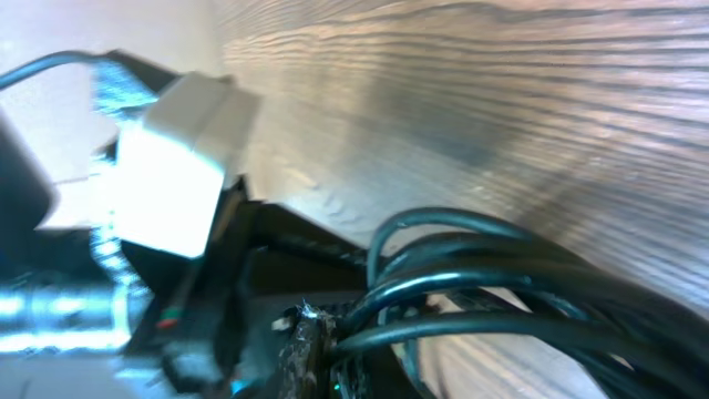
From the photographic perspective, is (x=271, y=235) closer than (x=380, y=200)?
Yes

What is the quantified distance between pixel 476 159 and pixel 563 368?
10.8 centimetres

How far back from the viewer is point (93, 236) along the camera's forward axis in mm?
151

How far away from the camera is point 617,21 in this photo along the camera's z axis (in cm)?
11.6

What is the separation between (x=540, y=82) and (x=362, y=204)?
0.19m

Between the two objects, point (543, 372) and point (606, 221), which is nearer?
point (606, 221)

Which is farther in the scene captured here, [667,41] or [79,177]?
[79,177]

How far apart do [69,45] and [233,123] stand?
746 mm

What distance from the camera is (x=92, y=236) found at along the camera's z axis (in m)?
0.15

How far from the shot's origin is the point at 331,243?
0.498 ft

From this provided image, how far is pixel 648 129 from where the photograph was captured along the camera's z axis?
11.6 centimetres

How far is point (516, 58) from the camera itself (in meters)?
0.15

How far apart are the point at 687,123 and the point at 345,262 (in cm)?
12.2

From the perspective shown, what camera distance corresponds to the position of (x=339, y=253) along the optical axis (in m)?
0.15

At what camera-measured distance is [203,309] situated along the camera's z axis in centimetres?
11.7

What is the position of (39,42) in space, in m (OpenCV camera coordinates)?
(-0.531, -0.264, 0.607)

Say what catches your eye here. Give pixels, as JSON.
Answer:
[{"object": "cables", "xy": [500, 276]}]

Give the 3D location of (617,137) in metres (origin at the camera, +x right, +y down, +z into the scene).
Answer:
(0.093, -0.021, 0.124)
